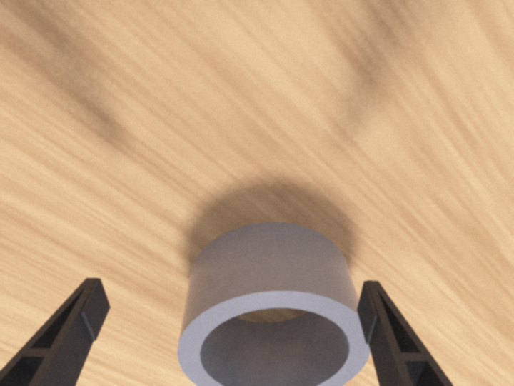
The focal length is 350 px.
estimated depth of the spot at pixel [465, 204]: 0.190 m
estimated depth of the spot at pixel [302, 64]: 0.147 m
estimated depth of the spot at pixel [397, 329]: 0.113 m
